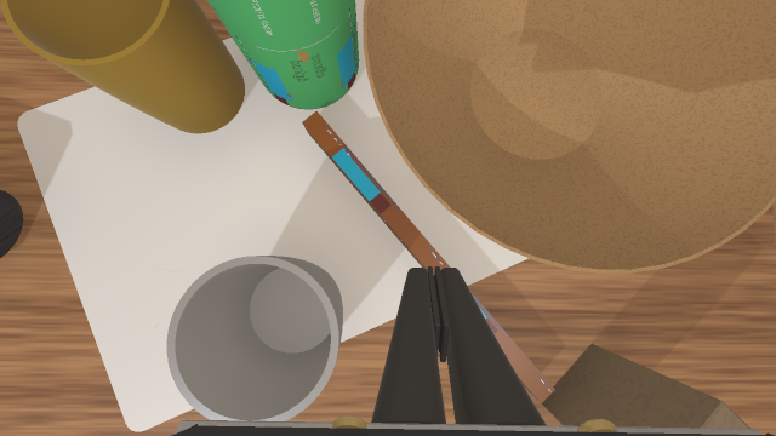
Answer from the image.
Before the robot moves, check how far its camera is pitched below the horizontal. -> 84°
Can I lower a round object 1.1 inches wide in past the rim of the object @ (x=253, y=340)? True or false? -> True
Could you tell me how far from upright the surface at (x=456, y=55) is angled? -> 51°
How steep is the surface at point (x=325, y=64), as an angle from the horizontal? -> 90°
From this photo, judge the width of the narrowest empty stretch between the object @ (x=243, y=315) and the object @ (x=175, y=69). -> 3.4 inches
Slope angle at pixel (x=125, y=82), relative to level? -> 89°
